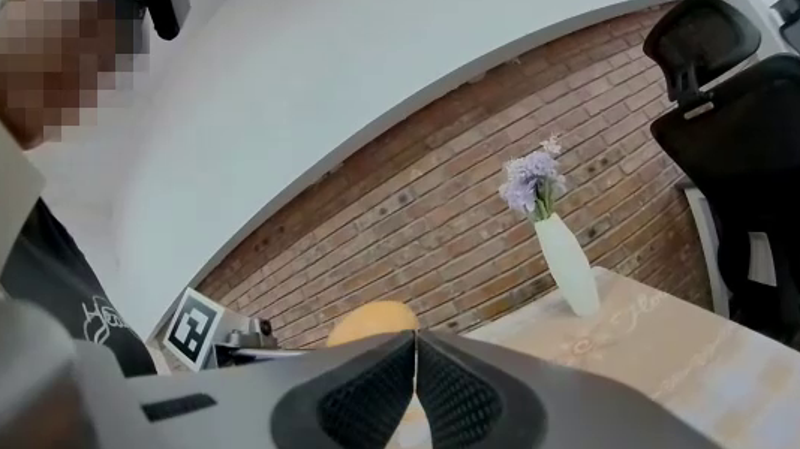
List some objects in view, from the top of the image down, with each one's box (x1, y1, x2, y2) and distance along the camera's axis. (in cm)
- purple flower: [499, 136, 566, 220], 37.1 cm
- white vase: [535, 214, 599, 317], 37.3 cm
- yellow round object: [327, 301, 419, 347], 18.7 cm

